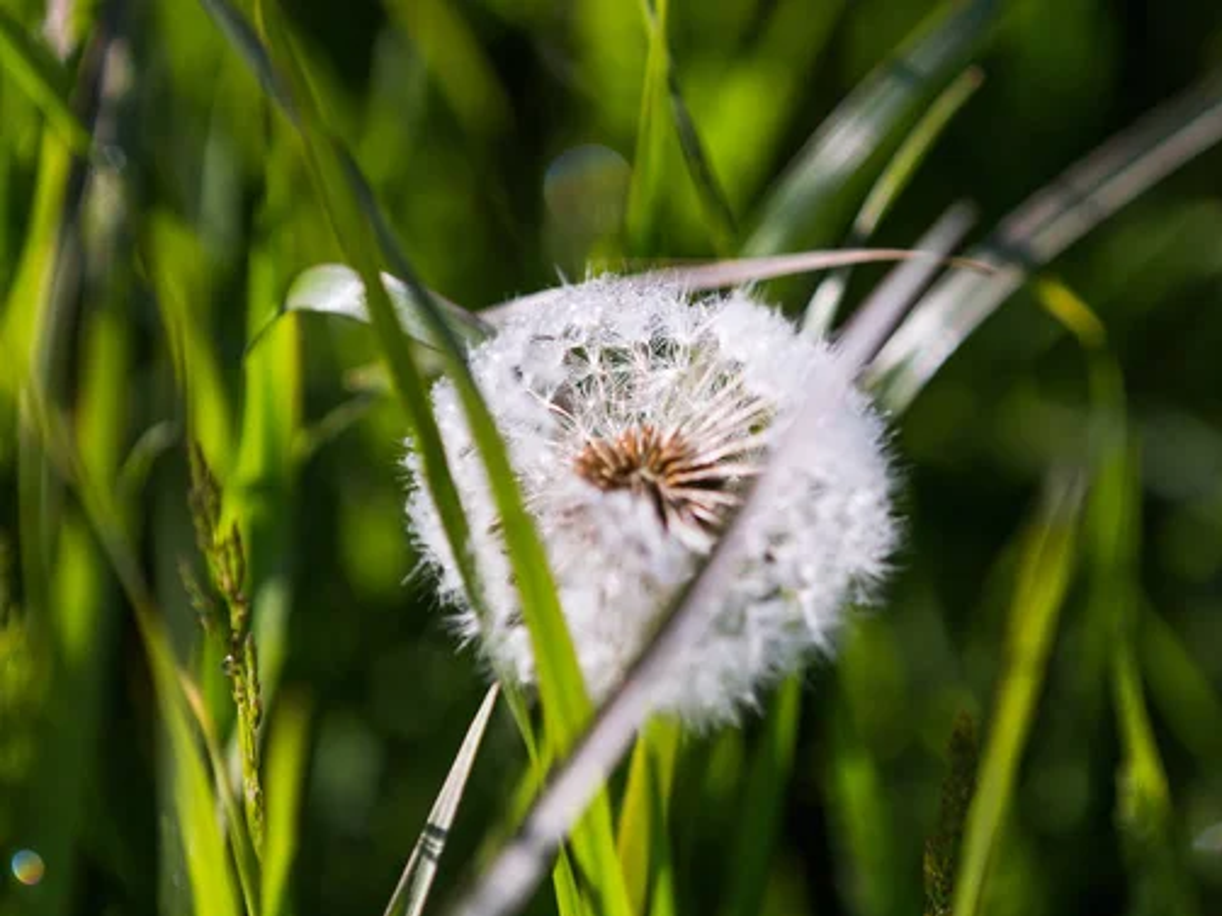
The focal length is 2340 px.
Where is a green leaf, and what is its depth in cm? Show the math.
Pixel: (890, 193)
Endpoints: (805, 329), (965, 71)
Size in the image = sqrt((965 - 805)^2 + (329 - 71)^2) = 304 px
Real size: about 3.1 cm
Distance = focal length * real size / size in the image = 2340 * 3.1 / 304 = 23.9 cm
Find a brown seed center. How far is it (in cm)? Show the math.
Pixel: (659, 475)
Endpoints: (584, 445), (737, 504)
Size in the image = sqrt((737 - 584)^2 + (504 - 445)^2) = 164 px
Real size: about 1.5 cm
Distance = focal length * real size / size in the image = 2340 * 1.5 / 164 = 21.4 cm
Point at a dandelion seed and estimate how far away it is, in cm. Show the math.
Pixel: (664, 489)
Endpoints: (440, 382), (873, 591)
Size in the image = sqrt((873 - 440)^2 + (591 - 382)^2) = 481 px
Real size: about 4.3 cm
Distance = focal length * real size / size in the image = 2340 * 4.3 / 481 = 20.9 cm
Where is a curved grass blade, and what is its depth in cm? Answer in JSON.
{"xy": [1116, 645], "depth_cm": 22.3}
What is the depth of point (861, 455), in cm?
20.4
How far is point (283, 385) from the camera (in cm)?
22.8
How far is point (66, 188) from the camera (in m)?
0.232
